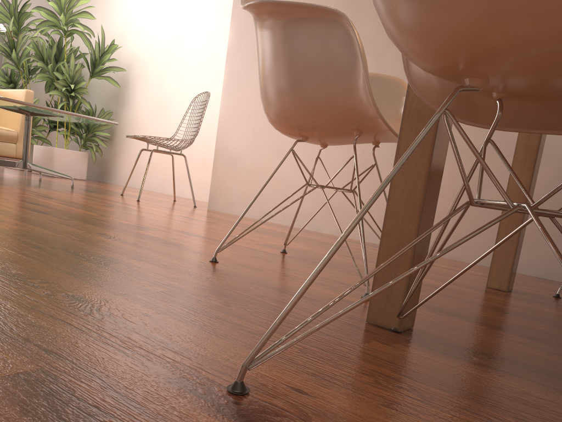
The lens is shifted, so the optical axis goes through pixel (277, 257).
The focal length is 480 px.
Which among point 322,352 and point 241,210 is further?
point 241,210

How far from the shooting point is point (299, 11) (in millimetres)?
1237

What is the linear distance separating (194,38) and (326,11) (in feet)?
13.1

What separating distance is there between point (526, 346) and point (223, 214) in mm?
2608

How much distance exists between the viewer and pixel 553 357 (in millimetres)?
953

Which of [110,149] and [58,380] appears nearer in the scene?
[58,380]

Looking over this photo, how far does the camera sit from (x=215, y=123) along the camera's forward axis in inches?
182

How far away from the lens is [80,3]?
15.8ft

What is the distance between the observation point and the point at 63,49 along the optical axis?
5.34 m

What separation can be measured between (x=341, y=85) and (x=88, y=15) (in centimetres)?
462

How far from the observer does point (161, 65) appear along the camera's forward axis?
507 centimetres

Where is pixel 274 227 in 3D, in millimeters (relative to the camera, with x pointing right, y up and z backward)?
(-20, 185, -2949)

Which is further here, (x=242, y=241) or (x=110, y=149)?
(x=110, y=149)

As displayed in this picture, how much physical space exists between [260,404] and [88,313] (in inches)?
15.3

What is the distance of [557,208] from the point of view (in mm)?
2295

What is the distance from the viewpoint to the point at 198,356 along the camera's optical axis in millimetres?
689

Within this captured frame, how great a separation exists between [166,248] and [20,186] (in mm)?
2188

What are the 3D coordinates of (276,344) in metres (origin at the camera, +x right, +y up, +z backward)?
(0.00, -0.11, -0.60)

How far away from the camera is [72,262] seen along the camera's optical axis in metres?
1.18

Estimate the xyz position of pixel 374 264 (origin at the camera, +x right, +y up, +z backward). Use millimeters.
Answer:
(389, -26, -1942)

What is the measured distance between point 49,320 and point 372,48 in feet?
8.67

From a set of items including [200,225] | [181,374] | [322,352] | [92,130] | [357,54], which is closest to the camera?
[181,374]

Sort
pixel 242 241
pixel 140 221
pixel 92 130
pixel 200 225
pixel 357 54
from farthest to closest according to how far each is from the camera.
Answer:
pixel 92 130 > pixel 200 225 > pixel 140 221 > pixel 242 241 > pixel 357 54
